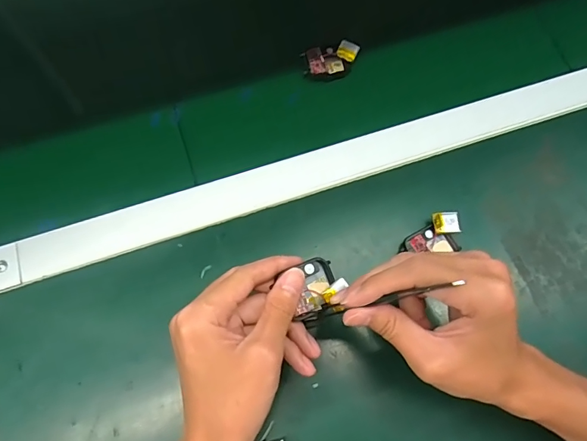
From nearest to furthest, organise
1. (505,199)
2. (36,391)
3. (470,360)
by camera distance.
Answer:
1. (470,360)
2. (36,391)
3. (505,199)

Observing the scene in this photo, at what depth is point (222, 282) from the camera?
28.4 cm

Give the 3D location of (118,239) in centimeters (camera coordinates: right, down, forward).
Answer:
(-15.3, 1.7, 37.9)

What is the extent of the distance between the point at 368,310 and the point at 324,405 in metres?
0.112

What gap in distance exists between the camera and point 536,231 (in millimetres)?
396

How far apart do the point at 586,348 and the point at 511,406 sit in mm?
140

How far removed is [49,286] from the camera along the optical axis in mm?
367

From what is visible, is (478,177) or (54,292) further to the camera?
(478,177)

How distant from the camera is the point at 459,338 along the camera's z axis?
26.2cm

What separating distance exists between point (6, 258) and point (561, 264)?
487 mm

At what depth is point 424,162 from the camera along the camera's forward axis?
41.6cm

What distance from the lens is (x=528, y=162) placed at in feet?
1.379

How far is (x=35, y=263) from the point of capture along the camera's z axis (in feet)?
1.224

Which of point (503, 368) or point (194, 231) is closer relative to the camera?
point (503, 368)

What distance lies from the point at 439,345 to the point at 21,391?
0.320 metres

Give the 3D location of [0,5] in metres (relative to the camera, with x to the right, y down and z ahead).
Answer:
(-0.410, -0.301, 0.606)

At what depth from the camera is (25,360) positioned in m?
0.351

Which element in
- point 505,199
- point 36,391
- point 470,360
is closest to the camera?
point 470,360

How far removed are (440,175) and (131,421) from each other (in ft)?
1.115

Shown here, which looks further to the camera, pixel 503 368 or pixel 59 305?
pixel 59 305

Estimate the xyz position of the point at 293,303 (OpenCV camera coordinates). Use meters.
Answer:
(0.000, 0.056, 0.295)

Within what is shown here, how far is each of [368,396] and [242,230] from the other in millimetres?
174

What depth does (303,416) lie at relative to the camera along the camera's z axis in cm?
34.0
